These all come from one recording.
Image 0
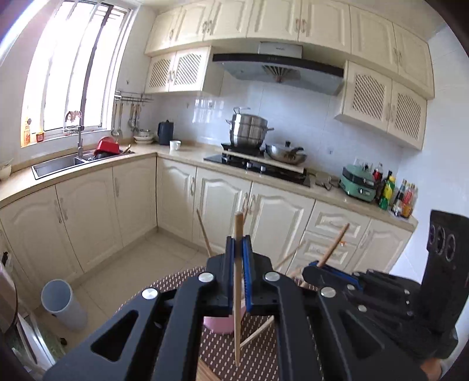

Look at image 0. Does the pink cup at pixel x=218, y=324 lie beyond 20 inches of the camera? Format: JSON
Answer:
{"answer": false}
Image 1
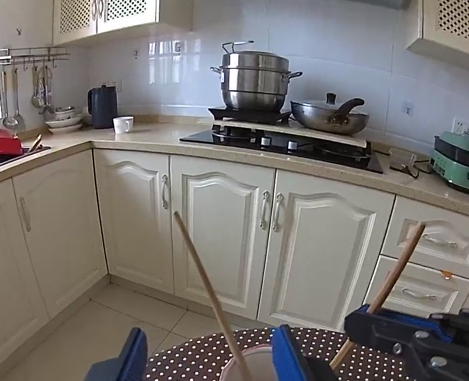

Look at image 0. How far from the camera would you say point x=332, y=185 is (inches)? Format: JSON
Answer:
{"answer_in": 48.3}
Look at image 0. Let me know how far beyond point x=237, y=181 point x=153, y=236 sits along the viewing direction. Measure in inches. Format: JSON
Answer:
{"answer_in": 14.7}
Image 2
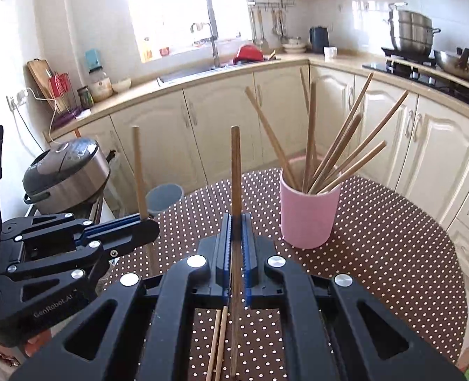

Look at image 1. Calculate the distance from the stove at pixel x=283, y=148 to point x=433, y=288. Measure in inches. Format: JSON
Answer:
{"answer_in": 29.6}
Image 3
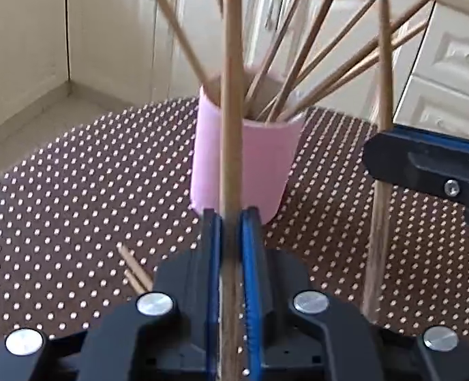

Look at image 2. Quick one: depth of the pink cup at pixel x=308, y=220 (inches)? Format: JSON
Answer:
{"answer_in": 10.1}
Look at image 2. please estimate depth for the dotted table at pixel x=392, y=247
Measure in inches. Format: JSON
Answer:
{"answer_in": 10.0}
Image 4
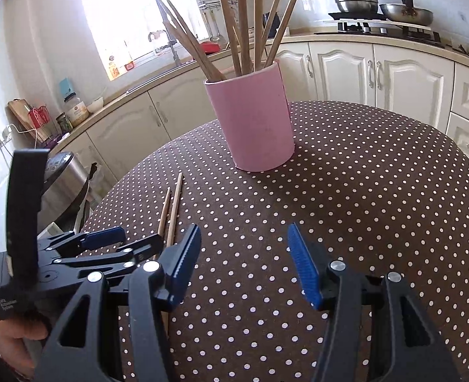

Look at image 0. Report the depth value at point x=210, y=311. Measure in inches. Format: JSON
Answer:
{"answer_in": 2.6}
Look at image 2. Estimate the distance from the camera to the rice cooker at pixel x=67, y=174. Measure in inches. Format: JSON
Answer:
{"answer_in": 20.8}
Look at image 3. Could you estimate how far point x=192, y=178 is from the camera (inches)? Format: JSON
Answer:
{"answer_in": 13.8}
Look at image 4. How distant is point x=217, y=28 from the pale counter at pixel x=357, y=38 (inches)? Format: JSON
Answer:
{"answer_in": 52.2}
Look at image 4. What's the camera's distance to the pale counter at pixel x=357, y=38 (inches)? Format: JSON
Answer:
{"answer_in": 23.3}
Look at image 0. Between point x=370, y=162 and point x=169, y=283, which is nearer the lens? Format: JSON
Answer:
{"answer": "point x=169, y=283"}
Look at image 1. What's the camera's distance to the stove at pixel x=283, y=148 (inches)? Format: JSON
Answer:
{"answer_in": 44.9}
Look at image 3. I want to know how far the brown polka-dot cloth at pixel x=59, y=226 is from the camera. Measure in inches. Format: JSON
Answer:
{"answer_in": 12.6}
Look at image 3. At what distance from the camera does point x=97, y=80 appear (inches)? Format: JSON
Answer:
{"answer_in": 60.5}
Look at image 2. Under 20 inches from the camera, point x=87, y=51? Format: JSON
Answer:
{"answer": false}
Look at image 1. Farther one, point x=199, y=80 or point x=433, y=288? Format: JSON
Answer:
{"answer": "point x=199, y=80"}
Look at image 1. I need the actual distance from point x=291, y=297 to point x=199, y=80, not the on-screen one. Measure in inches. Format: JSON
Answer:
{"answer_in": 47.5}
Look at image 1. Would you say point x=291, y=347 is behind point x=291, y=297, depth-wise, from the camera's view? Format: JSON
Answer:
{"answer": false}
